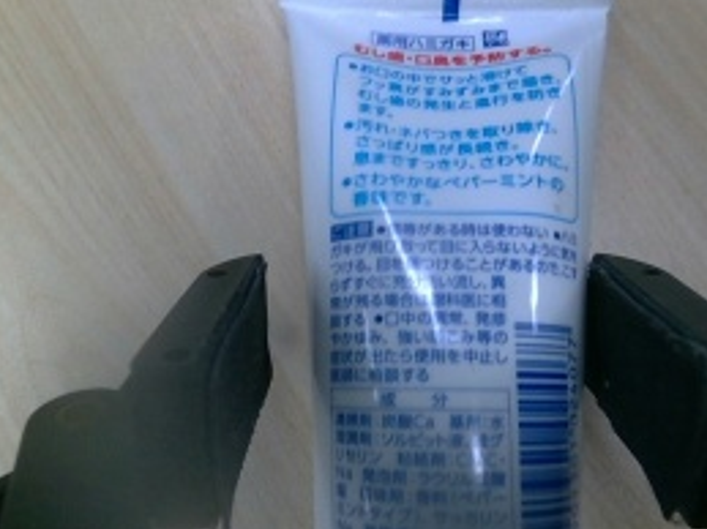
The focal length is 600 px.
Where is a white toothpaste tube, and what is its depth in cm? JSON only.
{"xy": [446, 110], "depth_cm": 10.0}
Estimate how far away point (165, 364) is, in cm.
6.8
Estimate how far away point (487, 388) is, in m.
0.085
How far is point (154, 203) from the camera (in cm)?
12.4
